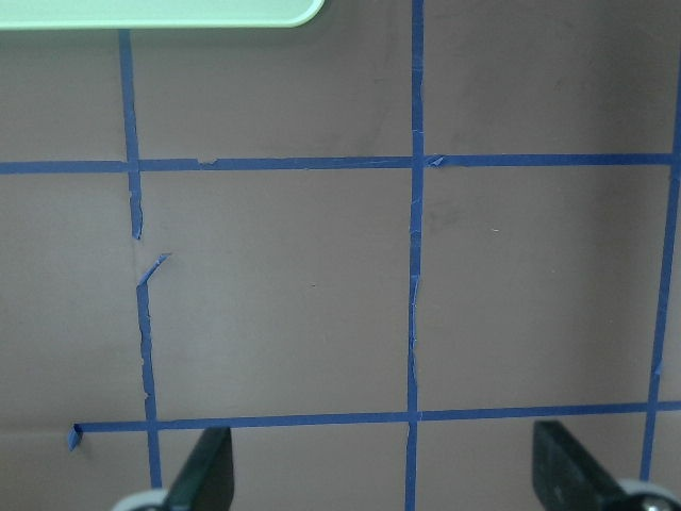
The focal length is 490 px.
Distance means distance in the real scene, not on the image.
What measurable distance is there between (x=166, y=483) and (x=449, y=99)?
44.2cm

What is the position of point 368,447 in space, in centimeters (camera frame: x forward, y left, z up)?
(47.9, -2.6, -18.5)

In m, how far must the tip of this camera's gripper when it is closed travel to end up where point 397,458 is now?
0.35

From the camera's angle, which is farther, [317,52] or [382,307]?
[382,307]

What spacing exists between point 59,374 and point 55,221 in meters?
0.14

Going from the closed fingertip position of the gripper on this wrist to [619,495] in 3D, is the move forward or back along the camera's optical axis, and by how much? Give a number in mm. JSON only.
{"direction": "back", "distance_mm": 50}

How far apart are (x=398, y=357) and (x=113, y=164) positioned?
1.001ft

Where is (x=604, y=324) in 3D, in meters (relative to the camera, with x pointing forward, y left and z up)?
(0.470, -0.251, -0.064)

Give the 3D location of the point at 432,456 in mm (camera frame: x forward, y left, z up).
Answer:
(484, -89, -195)

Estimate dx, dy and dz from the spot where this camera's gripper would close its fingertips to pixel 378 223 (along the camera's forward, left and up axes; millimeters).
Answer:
(281, -20, 88)

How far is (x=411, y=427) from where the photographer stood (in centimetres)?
47.8

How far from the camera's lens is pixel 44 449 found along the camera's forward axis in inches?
18.15

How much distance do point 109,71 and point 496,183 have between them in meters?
0.34

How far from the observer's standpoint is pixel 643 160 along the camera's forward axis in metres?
0.44

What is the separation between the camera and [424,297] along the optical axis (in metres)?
0.46

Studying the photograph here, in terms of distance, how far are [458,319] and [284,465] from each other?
218 millimetres

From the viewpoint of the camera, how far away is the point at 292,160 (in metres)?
0.43

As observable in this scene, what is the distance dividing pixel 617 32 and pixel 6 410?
2.103 feet

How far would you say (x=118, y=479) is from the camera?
0.47 meters

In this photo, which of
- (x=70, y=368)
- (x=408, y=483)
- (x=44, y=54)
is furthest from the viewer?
(x=408, y=483)

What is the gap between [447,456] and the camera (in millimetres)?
485

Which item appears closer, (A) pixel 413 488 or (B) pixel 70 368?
(B) pixel 70 368

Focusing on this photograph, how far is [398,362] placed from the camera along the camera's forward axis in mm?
465

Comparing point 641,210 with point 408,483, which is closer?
point 641,210

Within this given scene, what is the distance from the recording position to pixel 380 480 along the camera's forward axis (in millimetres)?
486

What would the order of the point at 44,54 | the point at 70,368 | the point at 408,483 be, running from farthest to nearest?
the point at 408,483 > the point at 70,368 > the point at 44,54

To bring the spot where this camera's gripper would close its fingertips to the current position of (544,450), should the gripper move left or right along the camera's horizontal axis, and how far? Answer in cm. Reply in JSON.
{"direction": "right", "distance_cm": 4.4}
